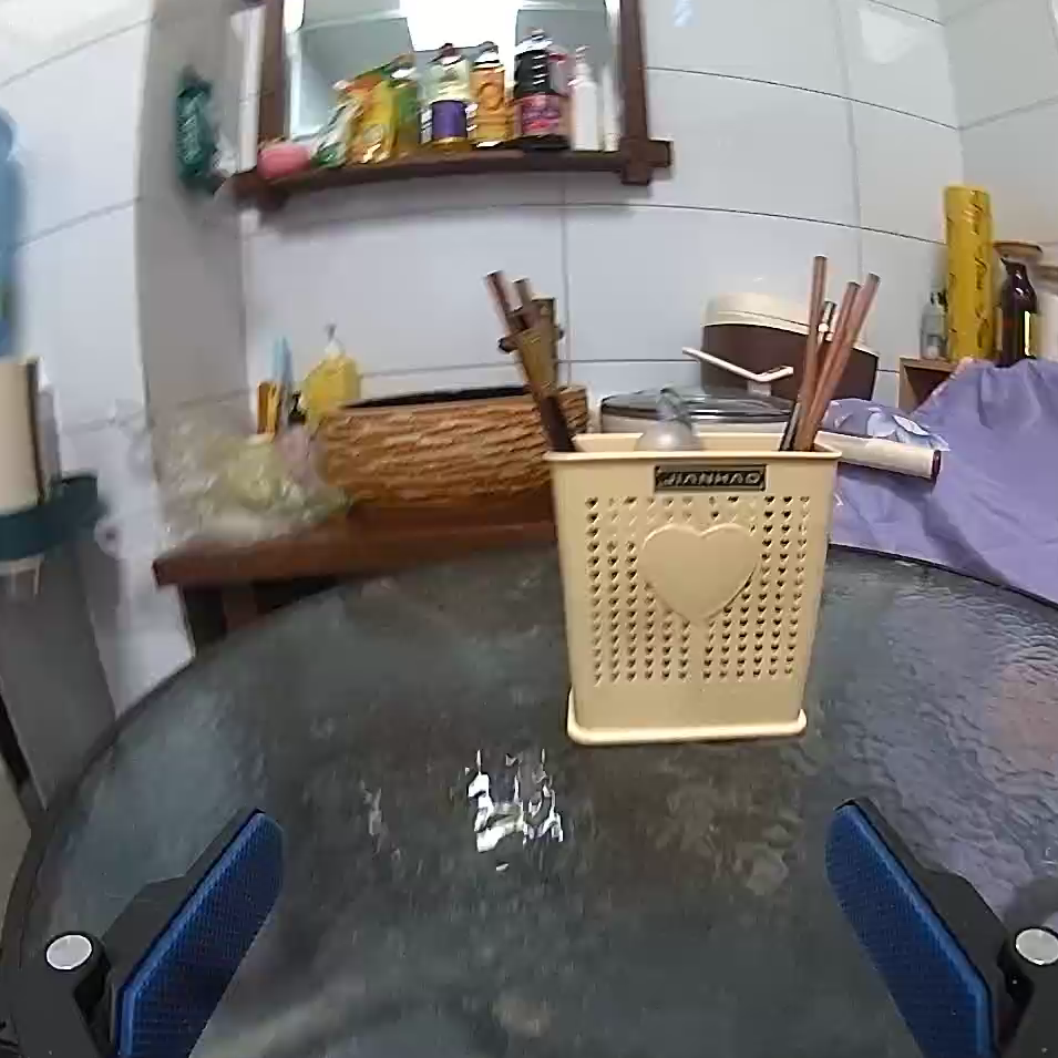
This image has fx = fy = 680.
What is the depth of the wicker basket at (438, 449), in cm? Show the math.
Real size: about 13.6 cm
Opposite edges: (429, 395), (438, 505)
Size in the image = sqrt((438 - 429)^2 + (505 - 395)^2) = 110 px
Depth = focal length * real size / size in the image = 680 * 13.6 / 110 = 84.1 cm
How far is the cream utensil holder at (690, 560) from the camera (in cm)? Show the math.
Real size: about 12.9 cm
Opposite edges: (564, 590), (820, 580)
Size in the image = sqrt((820 - 564)^2 + (590 - 580)^2) = 256 px
Depth = focal length * real size / size in the image = 680 * 12.9 / 256 = 34.3 cm
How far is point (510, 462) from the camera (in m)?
0.817
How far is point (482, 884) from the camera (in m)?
0.268
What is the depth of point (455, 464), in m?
0.794
